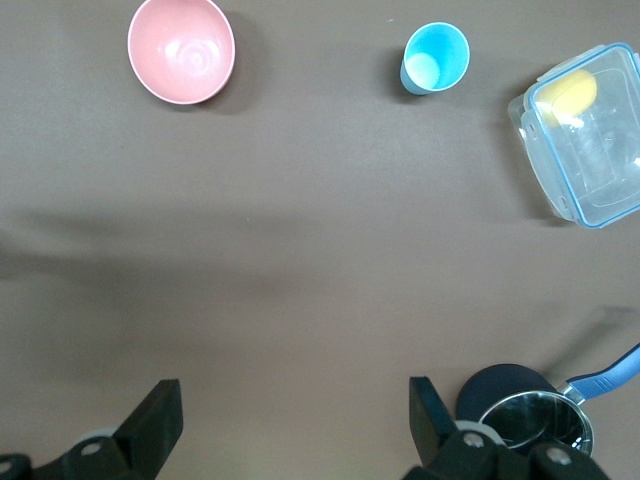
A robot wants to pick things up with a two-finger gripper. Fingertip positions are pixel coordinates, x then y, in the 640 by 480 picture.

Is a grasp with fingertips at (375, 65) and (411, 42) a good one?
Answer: No

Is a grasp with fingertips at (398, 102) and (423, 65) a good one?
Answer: Yes

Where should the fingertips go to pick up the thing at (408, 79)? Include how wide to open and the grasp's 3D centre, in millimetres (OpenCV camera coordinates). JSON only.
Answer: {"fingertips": [[399, 88], [415, 75]], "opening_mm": 26, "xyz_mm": [110, -207, 499]}

